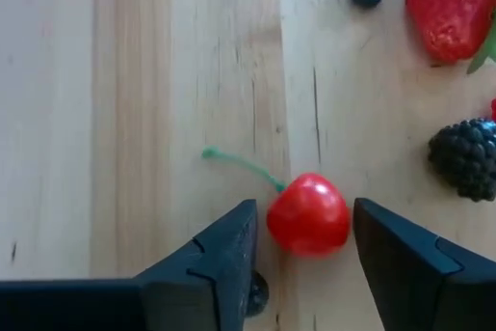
In a Cartesian frame with y pointing up over the image, would subtracting the y of the blackberry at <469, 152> from the y of the red cherry at <308, 216> give a positive or negative number?
(A) positive (B) negative
Answer:
B
From which side of the photo should a sideways-moving cover start so that the red cherry at <308, 216> stays visible longer than the strawberry at <450, 13>, right or left?
(A) left (B) right
Answer:
B
Sorting the image centre and the blackberry by x ascending, which comes first, the object or the centre?
(A) the centre (B) the object
Answer:
A
Someone sharing the camera's viewpoint is told to glance toward the blackberry. With 12 o'clock straight ahead, should they glance nearer 9 o'clock or 3 o'clock?
(A) 3 o'clock (B) 9 o'clock
Answer:
A
Would a robot that believes the strawberry at <450, 13> is further left than the red cherry at <308, 216> in this view be mistaken?
(A) yes (B) no
Answer:
A
